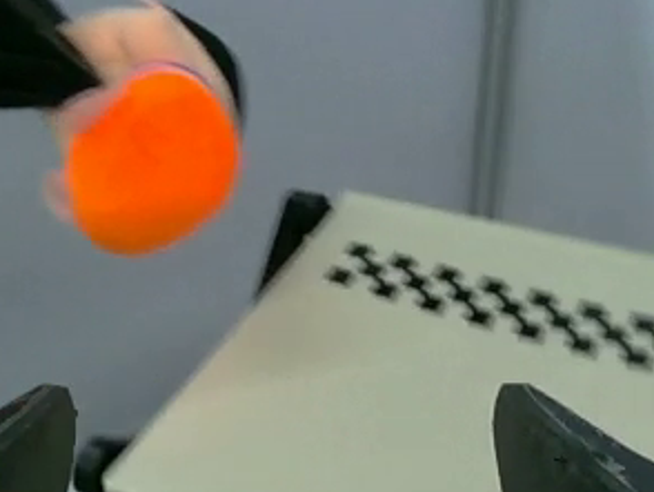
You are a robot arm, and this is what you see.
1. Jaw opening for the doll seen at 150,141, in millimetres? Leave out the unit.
93
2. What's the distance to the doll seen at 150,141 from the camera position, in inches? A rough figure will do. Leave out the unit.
16
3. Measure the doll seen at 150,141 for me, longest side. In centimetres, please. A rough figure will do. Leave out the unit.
13
